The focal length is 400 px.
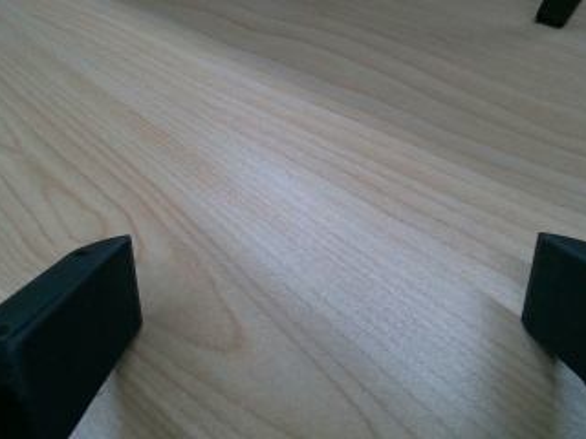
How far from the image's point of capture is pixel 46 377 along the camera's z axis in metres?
0.063

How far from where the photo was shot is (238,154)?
17.2 cm

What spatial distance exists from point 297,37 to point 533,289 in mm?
191

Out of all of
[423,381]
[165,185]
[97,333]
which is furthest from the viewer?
[165,185]

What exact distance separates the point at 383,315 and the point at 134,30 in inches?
8.44

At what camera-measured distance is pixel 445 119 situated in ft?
0.620

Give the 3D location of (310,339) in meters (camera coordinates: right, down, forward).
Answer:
(0.005, 0.037, 0.125)

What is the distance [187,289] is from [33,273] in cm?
5.5

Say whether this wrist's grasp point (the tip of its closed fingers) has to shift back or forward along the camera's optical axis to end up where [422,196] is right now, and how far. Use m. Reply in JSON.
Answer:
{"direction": "forward", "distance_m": 0.048}

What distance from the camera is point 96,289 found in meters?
0.077

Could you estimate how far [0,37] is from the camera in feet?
0.738

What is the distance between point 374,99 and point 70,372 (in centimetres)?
17.3

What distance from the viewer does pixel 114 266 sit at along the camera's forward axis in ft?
0.275

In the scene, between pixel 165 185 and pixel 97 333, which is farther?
pixel 165 185

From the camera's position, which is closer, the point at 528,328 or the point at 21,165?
the point at 528,328

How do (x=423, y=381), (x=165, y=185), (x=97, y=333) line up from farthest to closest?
(x=165, y=185)
(x=423, y=381)
(x=97, y=333)

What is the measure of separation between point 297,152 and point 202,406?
0.106 m

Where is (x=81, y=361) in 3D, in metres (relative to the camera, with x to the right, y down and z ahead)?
(-0.038, 0.026, 0.072)

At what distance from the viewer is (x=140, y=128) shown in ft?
0.592

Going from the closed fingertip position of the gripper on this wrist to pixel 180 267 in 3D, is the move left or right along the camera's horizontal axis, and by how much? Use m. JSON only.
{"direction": "left", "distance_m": 0.048}

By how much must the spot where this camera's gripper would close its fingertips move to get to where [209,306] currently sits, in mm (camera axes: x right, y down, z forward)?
(-36, 22, 18)

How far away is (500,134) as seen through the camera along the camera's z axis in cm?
18.4

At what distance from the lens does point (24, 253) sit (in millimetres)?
141

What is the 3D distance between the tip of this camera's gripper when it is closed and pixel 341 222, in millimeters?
41

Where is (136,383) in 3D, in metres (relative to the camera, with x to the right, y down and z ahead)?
(-0.042, 0.044, 0.105)

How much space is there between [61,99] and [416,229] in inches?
6.94

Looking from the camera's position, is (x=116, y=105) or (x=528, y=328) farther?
(x=116, y=105)
